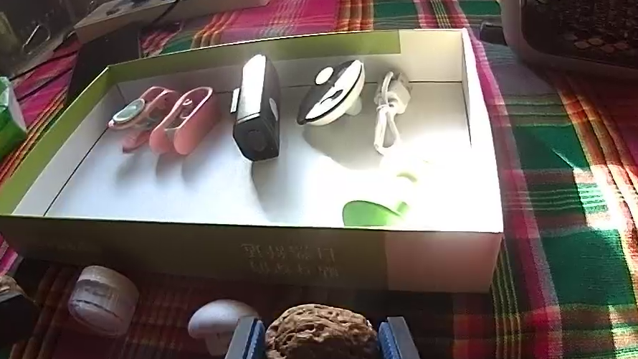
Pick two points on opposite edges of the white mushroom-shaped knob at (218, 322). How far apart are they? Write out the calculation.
True span ≈ 1.8 cm
Edge pixels: (203, 340), (237, 301)
Span in pixels = √((237 - 203)² + (340 - 301)²) = 52 px
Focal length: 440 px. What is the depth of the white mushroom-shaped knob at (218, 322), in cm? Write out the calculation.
Depth = focal length × true span / span in pixels = 440 × 1.8 / 52 = 15.2 cm
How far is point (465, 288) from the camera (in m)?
0.152
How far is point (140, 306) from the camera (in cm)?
17.7
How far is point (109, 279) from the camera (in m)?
0.157
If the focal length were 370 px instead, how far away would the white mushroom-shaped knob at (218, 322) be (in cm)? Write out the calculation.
Depth = focal length × true span / span in pixels = 370 × 1.8 / 52 = 12.8 cm
